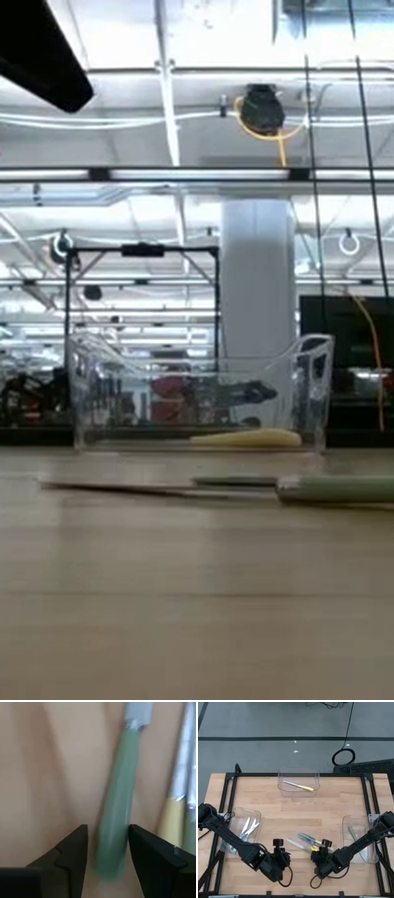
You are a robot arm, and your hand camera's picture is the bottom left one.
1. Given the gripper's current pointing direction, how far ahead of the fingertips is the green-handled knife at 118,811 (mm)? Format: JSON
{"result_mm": 8}
